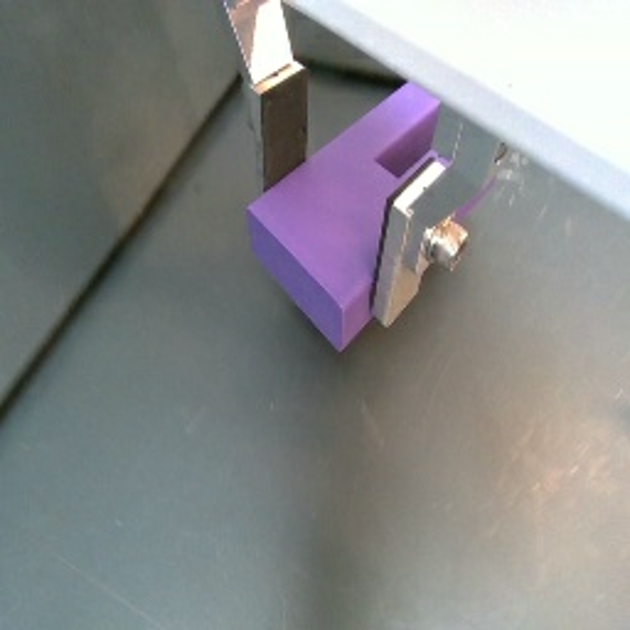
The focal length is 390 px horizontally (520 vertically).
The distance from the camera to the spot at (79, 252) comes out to 17.4cm.
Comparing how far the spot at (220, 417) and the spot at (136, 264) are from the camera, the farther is the spot at (136, 264).
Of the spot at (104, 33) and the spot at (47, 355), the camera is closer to the spot at (47, 355).
